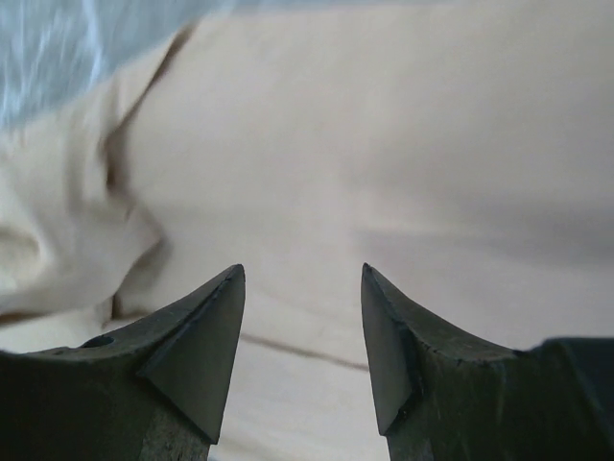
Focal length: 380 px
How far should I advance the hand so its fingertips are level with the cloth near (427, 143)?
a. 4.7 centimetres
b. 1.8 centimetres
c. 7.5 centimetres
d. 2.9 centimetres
c. 7.5 centimetres
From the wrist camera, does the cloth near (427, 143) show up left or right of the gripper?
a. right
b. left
a. right
